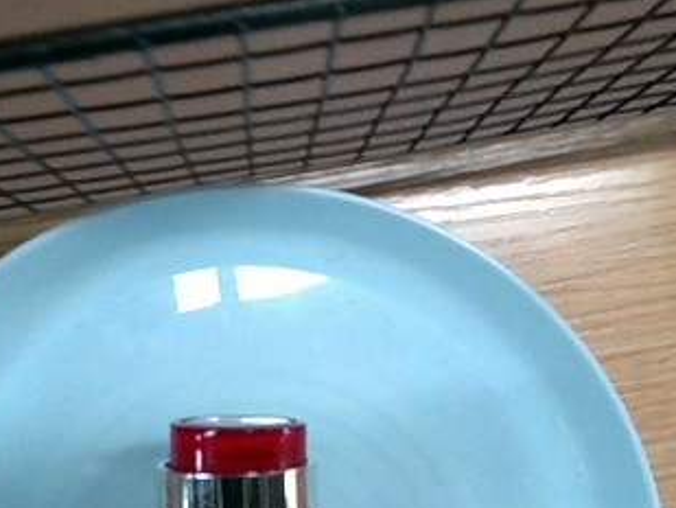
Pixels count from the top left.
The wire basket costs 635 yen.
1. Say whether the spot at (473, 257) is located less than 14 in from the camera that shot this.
yes
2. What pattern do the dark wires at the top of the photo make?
They cross each other to form a grid.
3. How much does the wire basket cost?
635 yen
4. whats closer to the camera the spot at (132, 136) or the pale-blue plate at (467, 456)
The spot at (132, 136) is closer.
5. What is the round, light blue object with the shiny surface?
It is a plate.
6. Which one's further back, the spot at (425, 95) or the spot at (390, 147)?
the spot at (390, 147)
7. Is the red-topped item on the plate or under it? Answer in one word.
On
